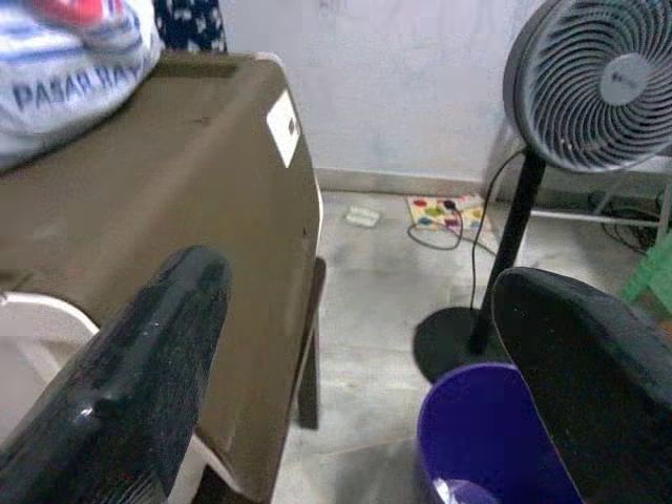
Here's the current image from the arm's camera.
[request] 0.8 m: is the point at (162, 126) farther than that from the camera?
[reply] No
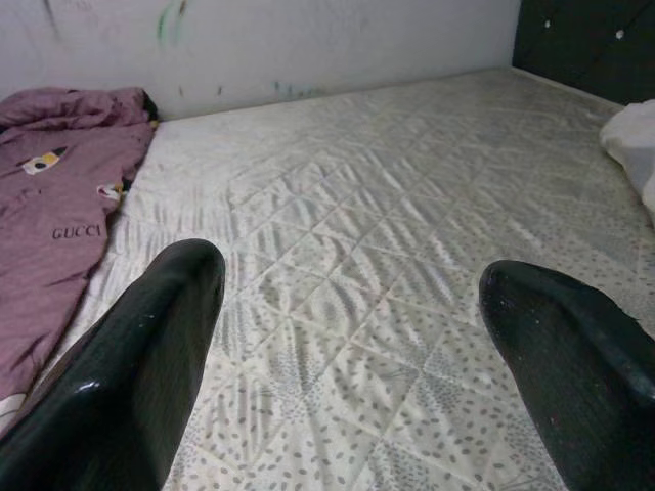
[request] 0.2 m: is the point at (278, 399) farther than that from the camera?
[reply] Yes
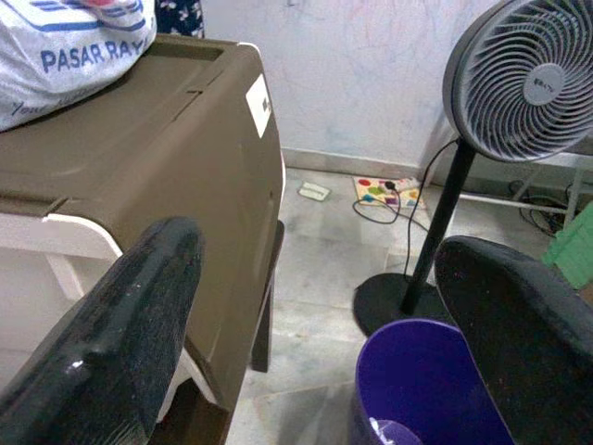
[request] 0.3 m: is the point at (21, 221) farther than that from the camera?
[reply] No
